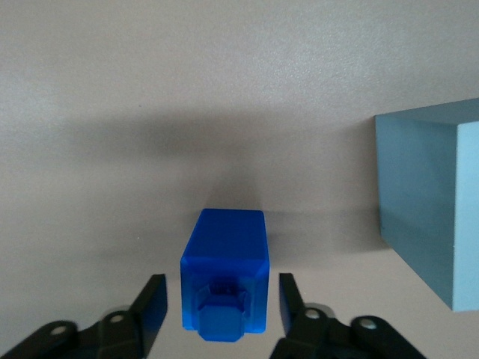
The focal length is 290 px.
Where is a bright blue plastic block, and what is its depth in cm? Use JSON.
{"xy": [225, 259], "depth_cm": 14.8}
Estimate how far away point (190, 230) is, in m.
0.212
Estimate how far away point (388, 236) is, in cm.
19.7
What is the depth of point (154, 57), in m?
0.181
